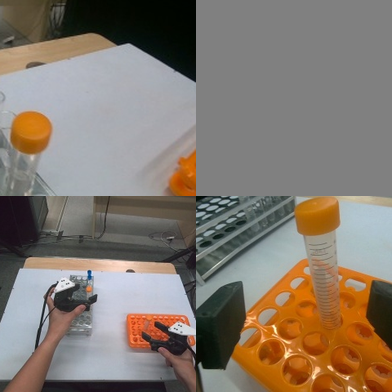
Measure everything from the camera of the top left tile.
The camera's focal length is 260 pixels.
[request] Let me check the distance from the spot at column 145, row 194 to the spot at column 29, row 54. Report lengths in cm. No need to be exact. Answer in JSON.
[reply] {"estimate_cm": 34}
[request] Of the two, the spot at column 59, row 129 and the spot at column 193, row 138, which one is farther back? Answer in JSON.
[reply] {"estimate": "spot at column 193, row 138"}
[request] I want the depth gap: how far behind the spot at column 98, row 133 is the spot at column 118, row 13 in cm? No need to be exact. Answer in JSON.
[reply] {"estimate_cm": 107}
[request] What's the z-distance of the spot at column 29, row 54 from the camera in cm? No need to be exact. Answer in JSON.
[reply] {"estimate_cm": 49}
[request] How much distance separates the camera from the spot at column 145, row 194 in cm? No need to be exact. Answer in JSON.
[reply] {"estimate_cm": 28}
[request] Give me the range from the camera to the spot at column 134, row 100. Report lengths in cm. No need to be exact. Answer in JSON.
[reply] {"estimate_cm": 42}
